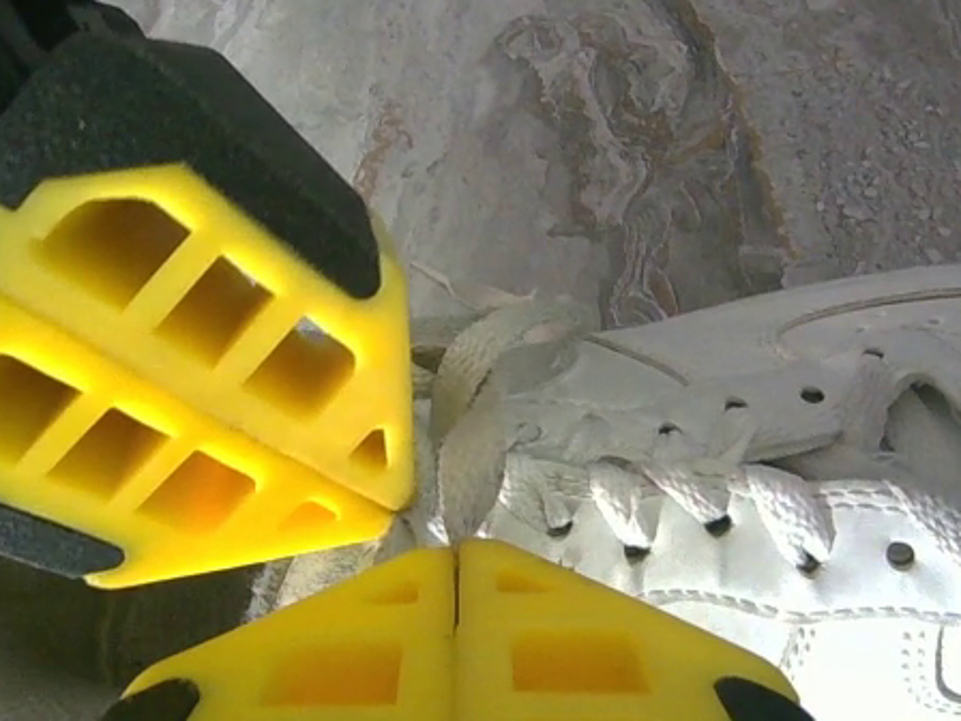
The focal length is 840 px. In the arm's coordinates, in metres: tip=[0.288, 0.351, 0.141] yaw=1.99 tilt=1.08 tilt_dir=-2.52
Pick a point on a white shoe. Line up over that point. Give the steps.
White shoe: pixel (865, 475)
Where the gripper would land: (646, 714)
Error right in the image ≈ 0.050 m
Error up in the image ≈ 0.022 m
Image right, in the arm's axes = (cos(yaw), sin(yaw)) = (cos(1.99), sin(1.99)) = (-0.407, 0.913)
Image up, in the arm's axes = (-sin(yaw), cos(yaw)) = (-0.913, -0.407)
Move = error right × image right + error up × image up = 0.050 × (-0.407, 0.913) + 0.022 × (-0.913, -0.407) = (-0.040, 0.037) m
Target = tip + move = (0.288, 0.351) + (-0.040, 0.037) = (0.248, 0.388) m
Distance to move = √((-0.040)² + 0.037²) = 0.054 m
Lined up before the move (within 0.02 m)? 0.054 ≥ 0.02, so no
